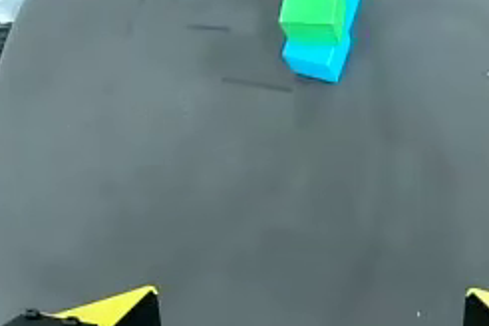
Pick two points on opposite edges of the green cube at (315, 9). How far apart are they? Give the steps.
True span ≈ 3.4 cm
Edge pixels: (281, 9), (344, 9)
Span in the image = 344 − 281 = 63 px
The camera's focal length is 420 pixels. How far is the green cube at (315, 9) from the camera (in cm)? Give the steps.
Depth = focal length × true span / span in the image = 420 × 3.4 / 63 = 22.7 cm
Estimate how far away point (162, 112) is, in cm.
28.7
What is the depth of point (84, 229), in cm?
28.4
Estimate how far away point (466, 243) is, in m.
0.225
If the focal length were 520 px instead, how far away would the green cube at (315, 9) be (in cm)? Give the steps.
Depth = focal length × true span / span in the image = 520 × 3.4 / 63 = 28.1 cm
